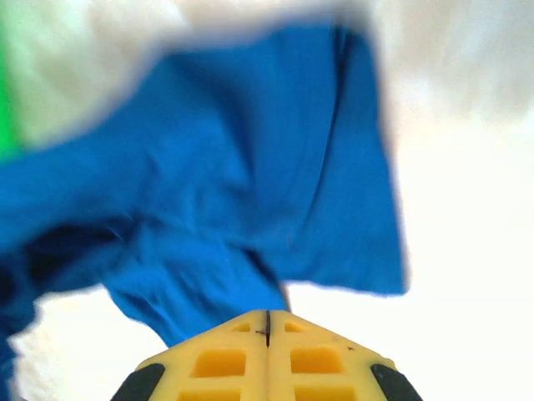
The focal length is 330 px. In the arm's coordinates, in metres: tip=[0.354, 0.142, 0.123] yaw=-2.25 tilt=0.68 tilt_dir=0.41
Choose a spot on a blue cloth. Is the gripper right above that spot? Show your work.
Blue cloth: pixel (236, 180)
Where the gripper would land: (386, 240)
Offset right in the image: about -0.108 m
Offset up in the image: about 0.030 m
Image right, in the arm's axes = (cos(yaw), sin(yaw)) = (cos(-2.25), sin(-2.25)) = (-0.628, -0.778)
Image up, in the arm's axes = (-sin(yaw), cos(yaw)) = (0.778, -0.628)
Move = offset right * image right + offset up * image up = -0.108 * (-0.628, -0.778) + 0.030 * (0.778, -0.628) = (0.091, 0.065) m
Target = tip + move = (0.354, 0.142) + (0.091, 0.065) = (0.445, 0.207) m
Length of the move = sqrt(0.091^2 + 0.065^2) = 0.112 m
Lined up (within 0.02 m)? 0.112 >= 0.02, so no
